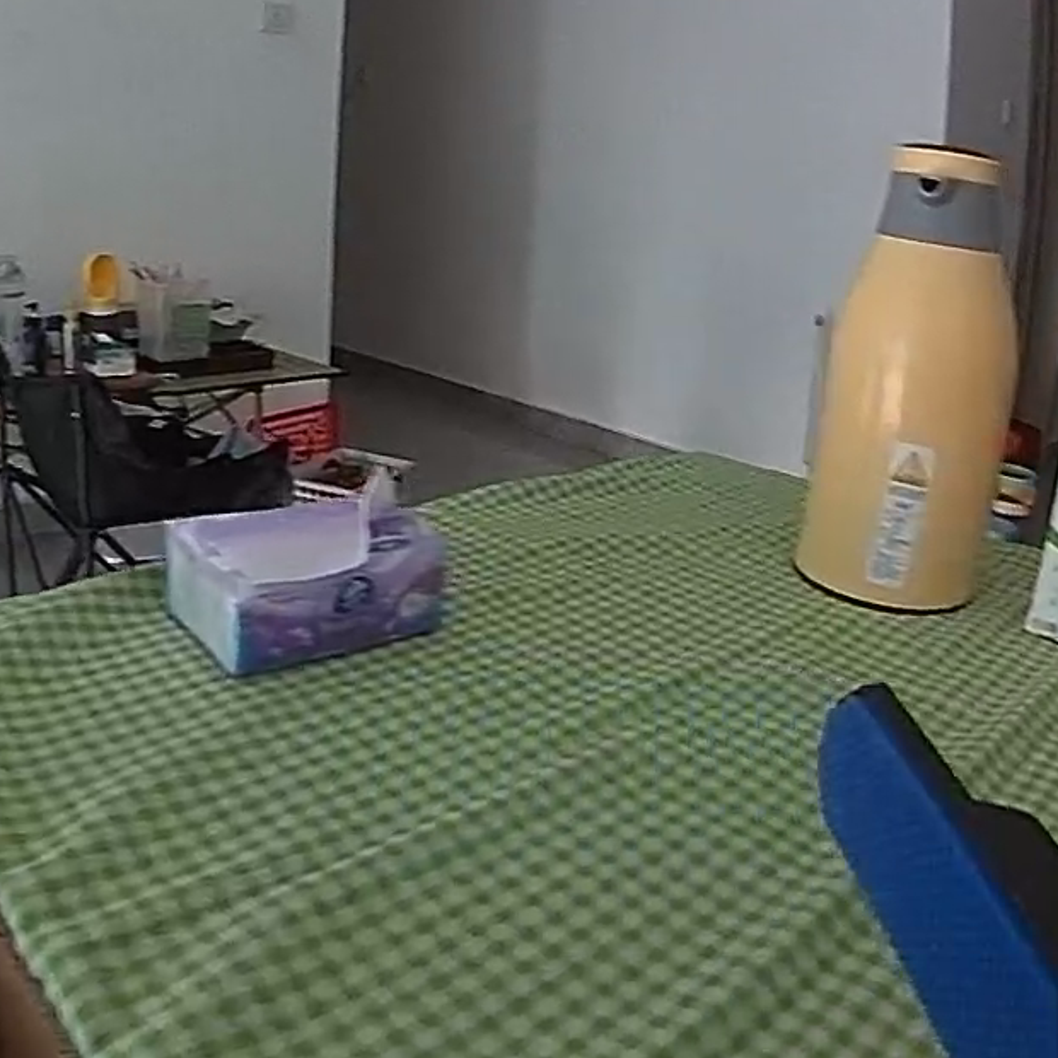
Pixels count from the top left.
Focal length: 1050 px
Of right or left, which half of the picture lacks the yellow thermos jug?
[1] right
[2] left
2
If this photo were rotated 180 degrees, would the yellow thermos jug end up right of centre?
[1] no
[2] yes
1
